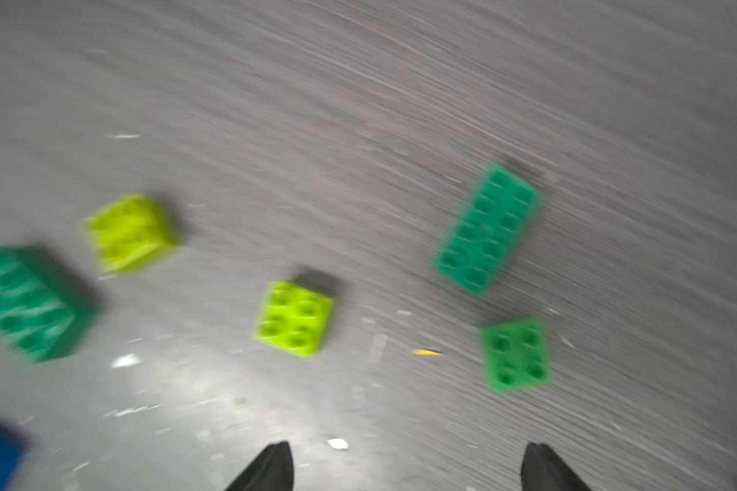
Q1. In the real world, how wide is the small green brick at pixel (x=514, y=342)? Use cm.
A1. around 3.4 cm

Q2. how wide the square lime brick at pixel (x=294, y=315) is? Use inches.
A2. around 1.4 in

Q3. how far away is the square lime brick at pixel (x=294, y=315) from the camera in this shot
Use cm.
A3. around 19.0 cm

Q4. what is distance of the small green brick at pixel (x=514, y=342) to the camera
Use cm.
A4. around 18.3 cm

